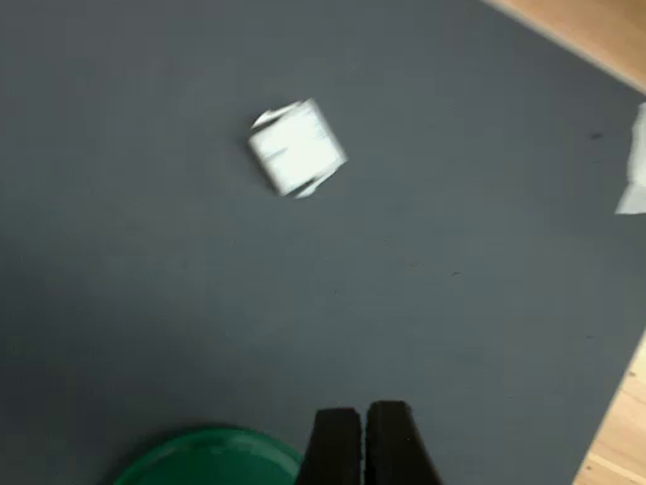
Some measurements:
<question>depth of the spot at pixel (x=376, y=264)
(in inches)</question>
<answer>10.7 in</answer>
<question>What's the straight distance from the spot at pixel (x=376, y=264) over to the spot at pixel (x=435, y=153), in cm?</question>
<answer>4.6 cm</answer>
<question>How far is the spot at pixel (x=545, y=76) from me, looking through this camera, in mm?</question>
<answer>286 mm</answer>
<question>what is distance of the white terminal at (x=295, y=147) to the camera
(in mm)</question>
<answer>255 mm</answer>
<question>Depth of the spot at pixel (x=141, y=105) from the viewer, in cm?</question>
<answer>25.3 cm</answer>
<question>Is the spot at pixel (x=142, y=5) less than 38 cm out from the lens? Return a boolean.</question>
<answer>True</answer>
